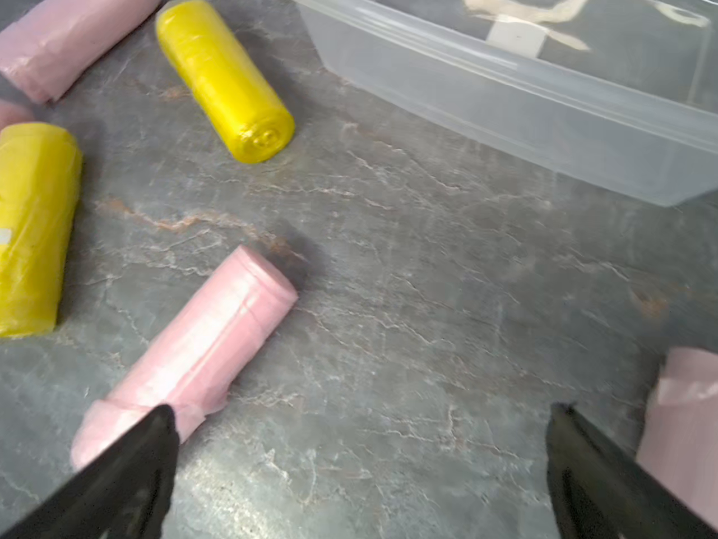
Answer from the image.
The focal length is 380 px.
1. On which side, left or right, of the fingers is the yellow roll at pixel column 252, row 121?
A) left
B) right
A)
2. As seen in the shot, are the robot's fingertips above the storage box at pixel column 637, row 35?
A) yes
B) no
B)
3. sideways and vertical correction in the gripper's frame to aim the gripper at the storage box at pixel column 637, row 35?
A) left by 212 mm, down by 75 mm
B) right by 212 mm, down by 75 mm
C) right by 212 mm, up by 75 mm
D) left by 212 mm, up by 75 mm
C)
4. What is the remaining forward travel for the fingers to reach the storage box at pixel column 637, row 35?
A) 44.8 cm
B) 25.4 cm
B)
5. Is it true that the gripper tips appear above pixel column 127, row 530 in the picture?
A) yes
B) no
A)
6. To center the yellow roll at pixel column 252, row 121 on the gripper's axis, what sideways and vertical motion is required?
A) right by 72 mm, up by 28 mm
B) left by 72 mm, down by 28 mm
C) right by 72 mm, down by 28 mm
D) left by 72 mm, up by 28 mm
D)
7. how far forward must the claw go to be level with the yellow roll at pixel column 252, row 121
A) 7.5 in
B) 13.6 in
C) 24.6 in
A)
